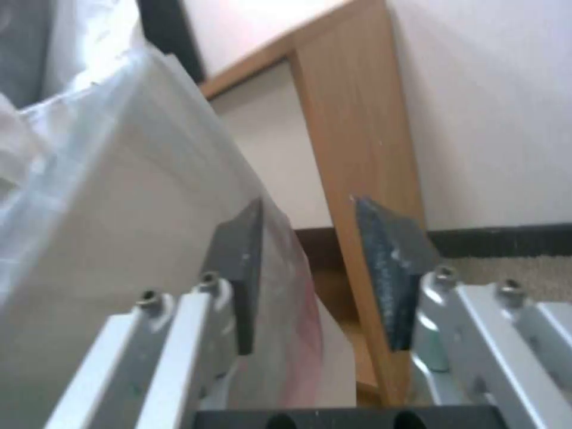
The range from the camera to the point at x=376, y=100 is 17 inches.
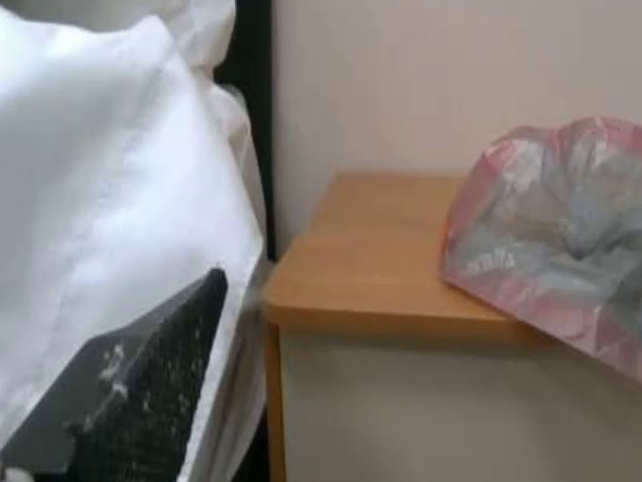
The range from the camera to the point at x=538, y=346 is 16 inches.
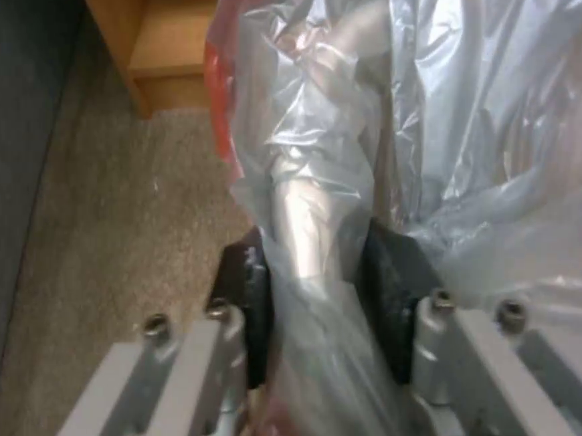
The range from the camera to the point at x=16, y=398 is 14 inches.
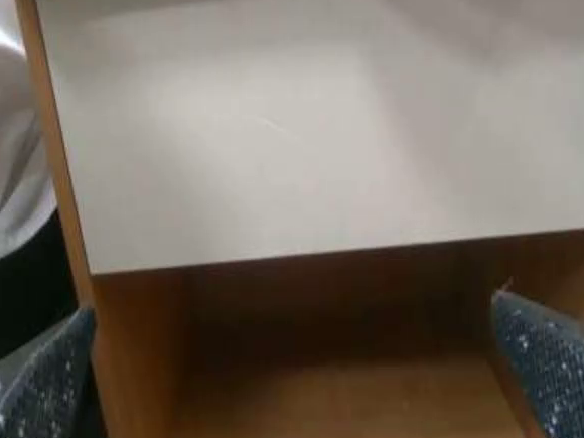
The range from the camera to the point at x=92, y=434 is 24 inches.
